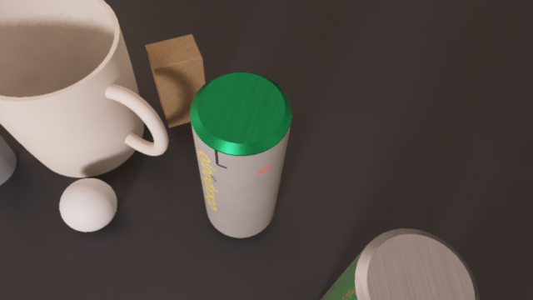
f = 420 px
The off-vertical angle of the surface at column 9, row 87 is 2 degrees.
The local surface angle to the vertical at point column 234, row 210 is 0 degrees.
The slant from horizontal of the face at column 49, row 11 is 89 degrees.
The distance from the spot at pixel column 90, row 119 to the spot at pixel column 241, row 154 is 127 millimetres.
